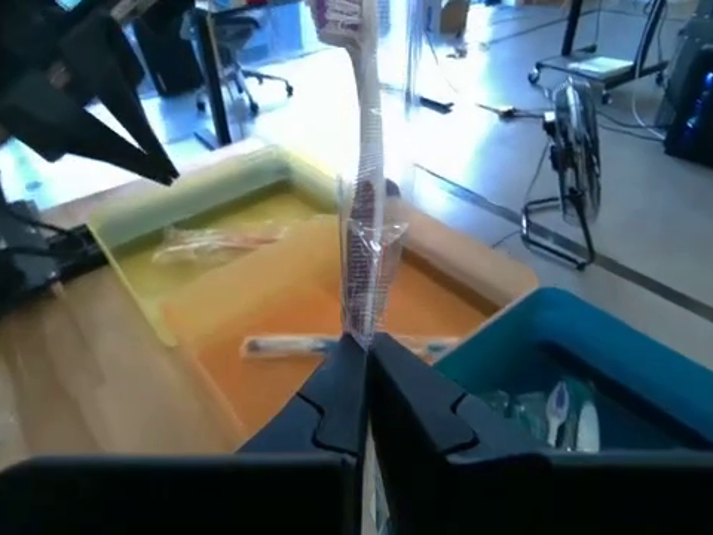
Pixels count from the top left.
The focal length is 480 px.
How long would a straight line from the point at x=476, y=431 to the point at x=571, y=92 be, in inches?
Approximately 75.6 inches.
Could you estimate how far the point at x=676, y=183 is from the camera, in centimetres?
Approximately 225.0 centimetres.
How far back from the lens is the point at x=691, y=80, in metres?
Approximately 2.350 metres.
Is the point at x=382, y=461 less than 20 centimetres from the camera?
Yes.
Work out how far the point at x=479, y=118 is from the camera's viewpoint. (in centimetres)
Approximately 289.6 centimetres.
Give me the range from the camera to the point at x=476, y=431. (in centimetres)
Approximately 6.3 centimetres.
